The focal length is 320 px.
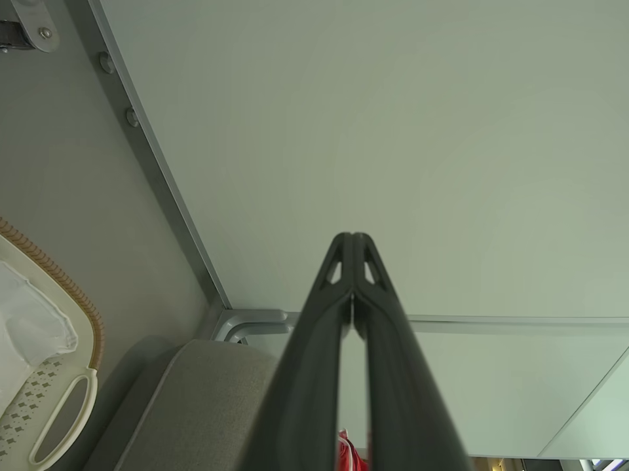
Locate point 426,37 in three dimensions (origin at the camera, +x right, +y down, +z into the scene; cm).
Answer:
(16.4, -29.0, 44.0)

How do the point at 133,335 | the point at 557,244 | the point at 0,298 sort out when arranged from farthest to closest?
the point at 133,335
the point at 557,244
the point at 0,298

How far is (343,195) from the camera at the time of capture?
635 millimetres

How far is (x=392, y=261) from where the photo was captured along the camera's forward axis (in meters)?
0.718

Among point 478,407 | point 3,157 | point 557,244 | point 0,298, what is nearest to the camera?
point 0,298

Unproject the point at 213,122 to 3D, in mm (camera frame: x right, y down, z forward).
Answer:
(-180, -205, 585)

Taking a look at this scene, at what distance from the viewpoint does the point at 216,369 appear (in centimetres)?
63.2

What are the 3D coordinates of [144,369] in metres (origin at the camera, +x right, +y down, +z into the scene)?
(-0.355, 0.283, 0.704)

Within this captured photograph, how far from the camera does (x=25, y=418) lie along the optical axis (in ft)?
1.311

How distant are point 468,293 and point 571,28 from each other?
1.804 ft

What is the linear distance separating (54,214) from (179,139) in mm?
234

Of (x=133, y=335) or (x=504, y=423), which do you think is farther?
(x=504, y=423)

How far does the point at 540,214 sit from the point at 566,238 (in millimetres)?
87

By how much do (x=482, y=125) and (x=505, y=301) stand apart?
450 millimetres

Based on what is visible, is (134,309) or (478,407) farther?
(478,407)

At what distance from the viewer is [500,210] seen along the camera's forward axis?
0.582 metres

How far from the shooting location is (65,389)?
1.363ft

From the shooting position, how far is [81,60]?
0.557 m

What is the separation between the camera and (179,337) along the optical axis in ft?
2.711

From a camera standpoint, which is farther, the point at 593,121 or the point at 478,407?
the point at 478,407

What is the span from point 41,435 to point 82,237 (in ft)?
1.002

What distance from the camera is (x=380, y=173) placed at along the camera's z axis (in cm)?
59.1

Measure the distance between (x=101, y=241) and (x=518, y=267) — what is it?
2.730 feet
